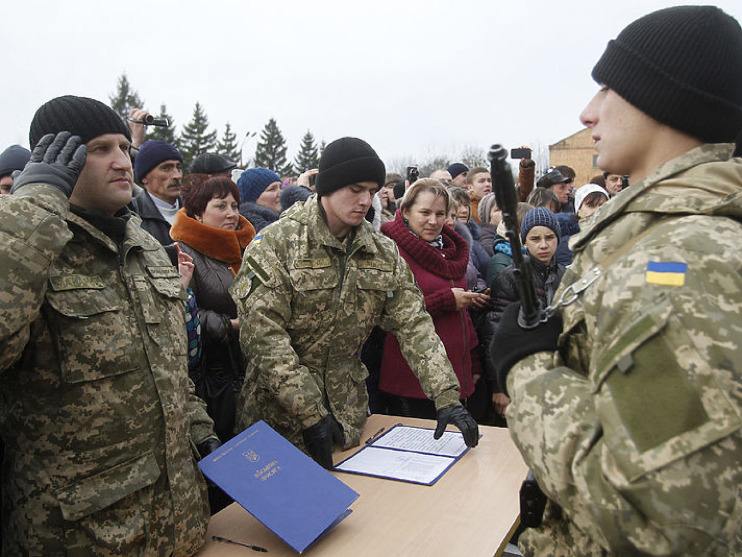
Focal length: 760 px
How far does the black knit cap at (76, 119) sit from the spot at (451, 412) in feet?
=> 4.0
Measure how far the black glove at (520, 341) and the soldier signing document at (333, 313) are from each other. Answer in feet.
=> 3.0
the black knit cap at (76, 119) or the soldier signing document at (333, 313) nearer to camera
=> black knit cap
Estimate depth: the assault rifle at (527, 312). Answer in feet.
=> 4.4
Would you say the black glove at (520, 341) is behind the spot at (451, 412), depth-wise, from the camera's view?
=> no
